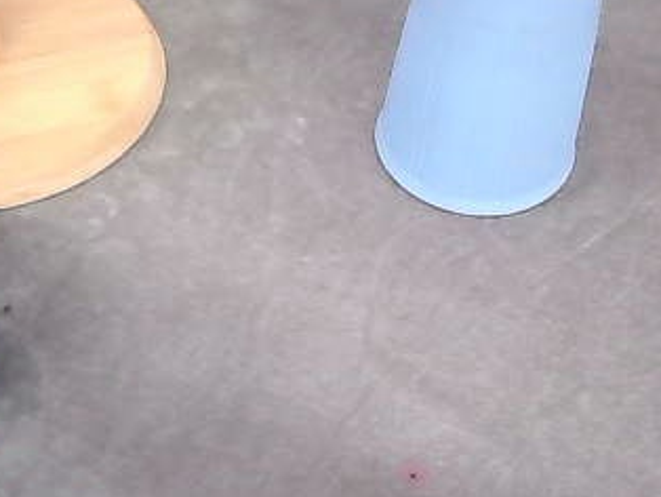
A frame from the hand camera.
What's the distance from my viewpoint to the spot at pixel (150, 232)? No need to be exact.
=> 37 centimetres.
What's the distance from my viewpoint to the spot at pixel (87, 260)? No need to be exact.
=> 36 centimetres.
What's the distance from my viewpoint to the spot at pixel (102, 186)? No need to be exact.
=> 38 centimetres.
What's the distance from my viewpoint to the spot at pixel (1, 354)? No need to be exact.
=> 33 centimetres.
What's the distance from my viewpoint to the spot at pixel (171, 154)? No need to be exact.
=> 39 centimetres.
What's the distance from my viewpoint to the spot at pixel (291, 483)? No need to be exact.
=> 31 centimetres.
